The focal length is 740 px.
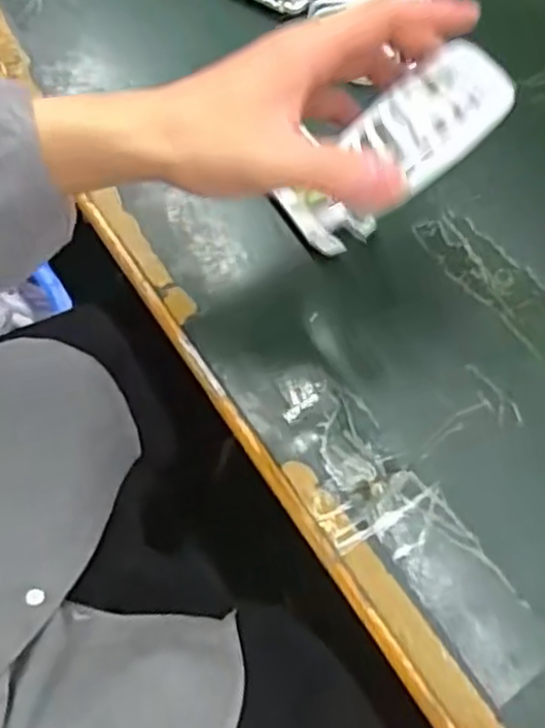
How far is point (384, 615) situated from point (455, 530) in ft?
0.189

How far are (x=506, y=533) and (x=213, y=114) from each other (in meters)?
0.271

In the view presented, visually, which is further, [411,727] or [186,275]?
[411,727]

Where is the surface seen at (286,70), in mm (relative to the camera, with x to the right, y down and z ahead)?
(6, -125, 299)

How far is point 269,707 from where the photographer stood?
0.522 metres

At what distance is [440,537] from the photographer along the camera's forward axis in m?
0.417

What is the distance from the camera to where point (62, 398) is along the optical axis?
0.575 metres

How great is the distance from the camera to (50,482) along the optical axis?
0.547 m

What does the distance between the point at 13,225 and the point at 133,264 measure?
13.0 centimetres

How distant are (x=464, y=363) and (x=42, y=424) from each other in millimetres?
308

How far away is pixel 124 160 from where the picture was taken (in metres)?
0.326

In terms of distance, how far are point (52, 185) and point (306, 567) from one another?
40.6cm

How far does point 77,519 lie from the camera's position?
0.548 metres

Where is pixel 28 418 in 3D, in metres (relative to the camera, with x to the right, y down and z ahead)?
(-0.174, 0.034, 0.560)

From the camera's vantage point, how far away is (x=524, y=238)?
0.456 m

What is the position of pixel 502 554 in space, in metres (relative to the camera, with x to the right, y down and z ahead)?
(0.125, 0.099, 0.413)

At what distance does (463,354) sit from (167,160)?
21.7 centimetres

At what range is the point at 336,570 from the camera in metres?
0.417

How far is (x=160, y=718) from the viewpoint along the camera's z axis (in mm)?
484
